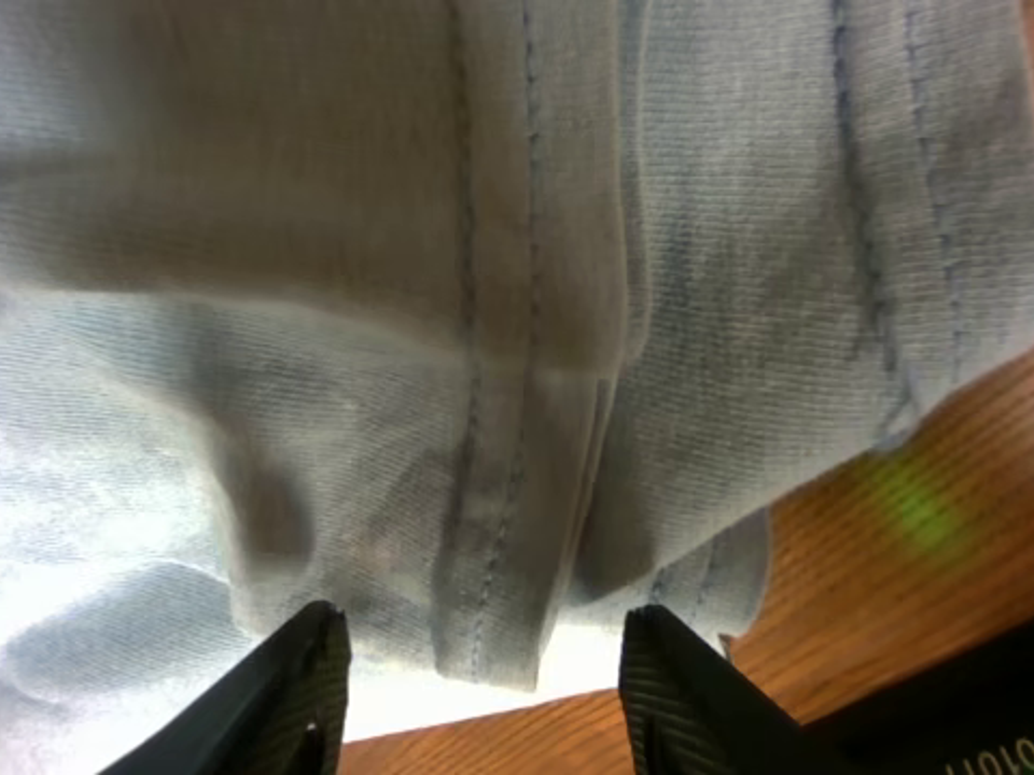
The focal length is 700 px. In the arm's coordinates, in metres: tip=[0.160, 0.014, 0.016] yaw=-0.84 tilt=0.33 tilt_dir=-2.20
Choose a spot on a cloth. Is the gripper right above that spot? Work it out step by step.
Cloth: at (367, 304)
Going straight down, the gripper lands at: (479, 607)
Offset right in the picture ≈ -0.012 m
Offset up in the picture ≈ 0.044 m
Picture right, in the arm's axes = (cos(yaw), sin(yaw)) = (cos(-0.84), sin(-0.84)) = (0.667, -0.745)
Picture up, in the arm's axes = (-sin(yaw), cos(yaw)) = (0.745, 0.667)
Move = offset right × picture right + offset up × picture up = -0.012 × (0.667, -0.745) + 0.044 × (0.745, 0.667) = (0.025, 0.038) m
Target = tip + move = (0.160, 0.014) + (0.025, 0.038) = (0.185, 0.052) m
Distance to move = √(0.025² + 0.038²) = 0.045 m
Lined up (within 0.02 m)? 0.045 ≥ 0.02, so no
